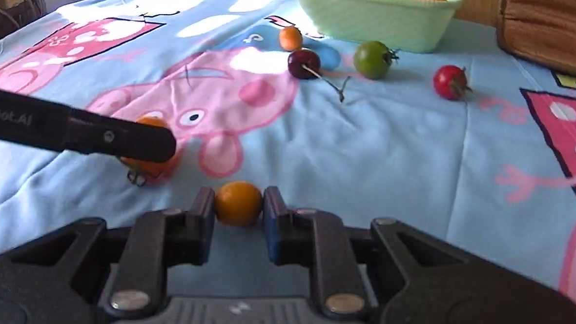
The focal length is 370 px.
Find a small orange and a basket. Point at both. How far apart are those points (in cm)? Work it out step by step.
Small orange: pixel (238, 201), depth ≈ 13.8 cm
Basket: pixel (412, 25), depth ≈ 28.6 cm
Difference across the image ≈ 18.8 cm
Depth difference = 28.6 - 13.8 = 14.8 cm
Distance = √(difference across the image² + depth difference²) = √(18.8² + 14.8²) = 23.9 cm
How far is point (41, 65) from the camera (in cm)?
39.5
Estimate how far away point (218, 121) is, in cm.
24.3
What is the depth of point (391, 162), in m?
0.186
